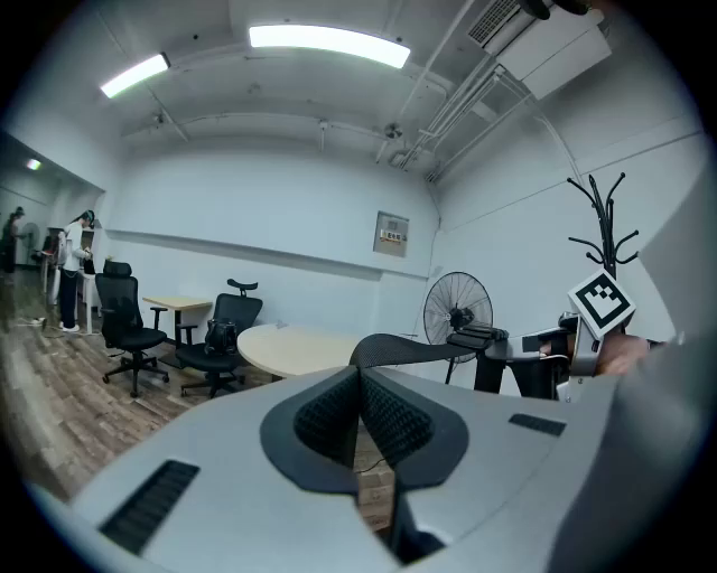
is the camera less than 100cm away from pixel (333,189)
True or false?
False

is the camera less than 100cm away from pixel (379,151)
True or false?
False

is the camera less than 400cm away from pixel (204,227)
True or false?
True

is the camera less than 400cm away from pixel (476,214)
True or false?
True

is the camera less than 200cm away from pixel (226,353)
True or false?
True

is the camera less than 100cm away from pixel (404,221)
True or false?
False

